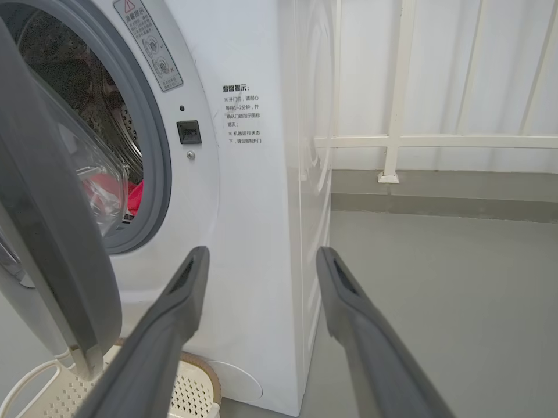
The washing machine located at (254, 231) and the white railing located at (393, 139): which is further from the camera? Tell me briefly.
The white railing.

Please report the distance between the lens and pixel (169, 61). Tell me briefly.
Looks like 258mm.

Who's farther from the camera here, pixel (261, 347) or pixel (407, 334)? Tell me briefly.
Pixel (407, 334), I'd say.

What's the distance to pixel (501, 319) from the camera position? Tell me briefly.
Around 645mm.

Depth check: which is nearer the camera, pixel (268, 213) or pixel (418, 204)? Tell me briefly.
Pixel (268, 213) is closer to the camera.

